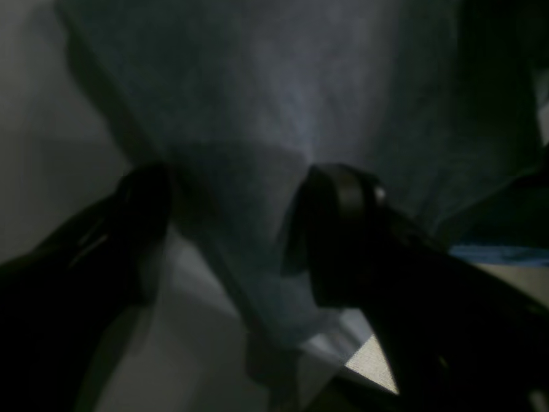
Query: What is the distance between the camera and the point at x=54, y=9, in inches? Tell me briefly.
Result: Along the camera's viewing axis, the point at x=54, y=9 is 4.1 in out.
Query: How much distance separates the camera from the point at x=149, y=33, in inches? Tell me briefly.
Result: The estimated depth of the point at x=149, y=33 from the camera is 4.2 in.
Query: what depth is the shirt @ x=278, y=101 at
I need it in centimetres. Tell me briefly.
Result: The shirt @ x=278, y=101 has a depth from the camera of 12.3 cm.
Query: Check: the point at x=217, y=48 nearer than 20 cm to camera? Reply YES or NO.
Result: YES
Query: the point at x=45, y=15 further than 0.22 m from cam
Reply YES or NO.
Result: NO
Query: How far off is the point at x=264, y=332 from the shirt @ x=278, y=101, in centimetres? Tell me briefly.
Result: The point at x=264, y=332 lies at a distance from the shirt @ x=278, y=101 of about 9.4 cm.
